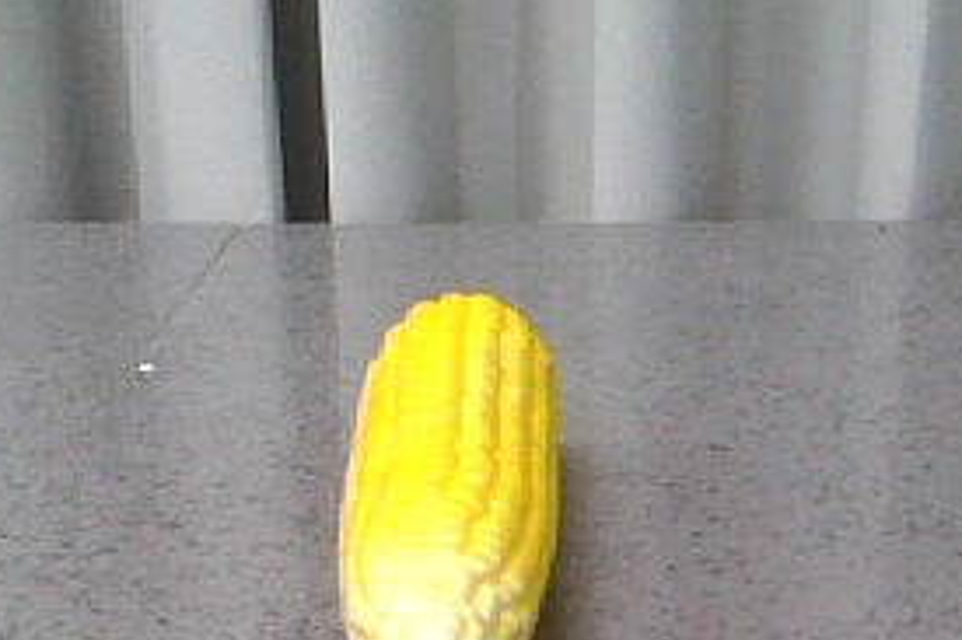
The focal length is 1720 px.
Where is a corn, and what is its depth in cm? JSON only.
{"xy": [453, 463], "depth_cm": 35.6}
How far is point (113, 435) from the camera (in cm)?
50.0
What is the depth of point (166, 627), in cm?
38.0
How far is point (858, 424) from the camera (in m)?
0.50
